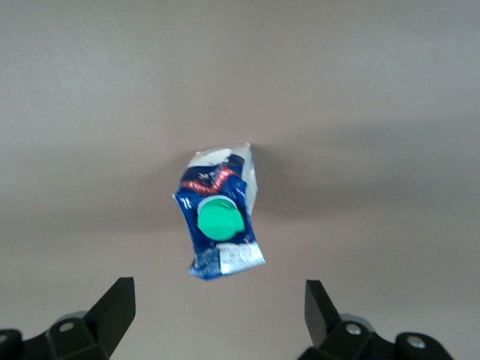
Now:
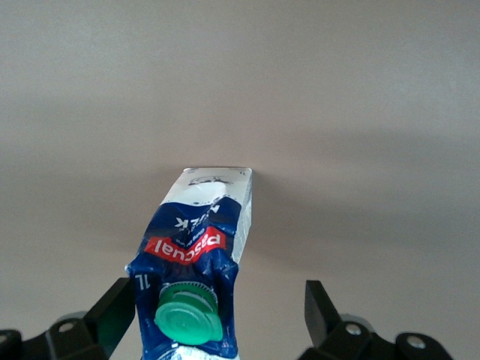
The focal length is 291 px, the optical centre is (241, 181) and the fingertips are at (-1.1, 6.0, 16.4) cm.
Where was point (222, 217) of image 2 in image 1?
[232, 163]
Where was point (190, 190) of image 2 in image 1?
[204, 157]
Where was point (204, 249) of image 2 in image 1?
[223, 179]
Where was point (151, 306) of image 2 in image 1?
[194, 219]
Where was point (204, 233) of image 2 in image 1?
[221, 172]
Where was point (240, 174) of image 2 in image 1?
[240, 145]
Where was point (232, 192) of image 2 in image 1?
[236, 152]
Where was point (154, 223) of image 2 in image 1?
[185, 176]
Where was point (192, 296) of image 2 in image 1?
[220, 203]
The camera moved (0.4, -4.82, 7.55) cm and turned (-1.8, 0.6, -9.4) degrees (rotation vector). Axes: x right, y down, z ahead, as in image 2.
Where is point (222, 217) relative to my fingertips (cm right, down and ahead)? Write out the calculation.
Match in image 1: (232, 163)
Lens distortion: small
Without the rotation = (232, 163) rotated by (1.8, -0.6, 9.4) degrees = (233, 152)
Shift in y = 152 − 217 = -65 px
Pixels from centre = 152 − 181 = -29 px
Depth = (focal length × move down − pixels from centre × move ahead) / shift = (291 × (-4.82) − (-29) × 7.55) / (-65) = (-1402.62 − (-218.95)) / (-65) = -1183.67 / (-65) = 18.2 cm
Right of the camera = (x − centre x) × depth / focal length = (222 − 241) × 18.2 / 291 = -1.2 cm
Down from the camera = (y − centre y) × depth / focal length = (217 − 181) × 18.2 / 291 = 2.3 cm
Offset = (right, down, depth) − fingertips = (-1.2, 2.3, 18.2) − (-1.1, 6.0, 16.4) = (-0.1, -3.7, 1.8) cm
Between the fingers? no
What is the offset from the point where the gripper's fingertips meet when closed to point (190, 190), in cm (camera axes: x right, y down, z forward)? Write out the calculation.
Match in image 1: (204, 157)
Lens distortion: small
Without the rotation = (204, 157) rotated by (1.8, -0.6, 9.4) degrees = (206, 142)
Shift in y = 142 − 190 = -48 px
Pixels from centre = 142 − 181 = -39 px
Depth = (focal length × move down − pixels from centre × move ahead) / shift = (291 × (-4.82) − (-39) × 7.55) / (-48) = (-1402.62 − (-294.45)) / (-48) = -1108.17 / (-48) = 23.1 cm
Right of the camera = (x − centre x) × depth / focal length = (190 − 241) × 23.1 / 291 = -4.0 cm
Down from the camera = (y − centre y) × depth / focal length = (190 − 181) × 23.1 / 291 = 0.7 cm
Offset = (right, down, depth) − fingertips = (-4.0, 0.7, 23.1) − (-1.1, 6.0, 16.4) = (-2.9, -5.3, 6.7) cm
Between the fingers? no
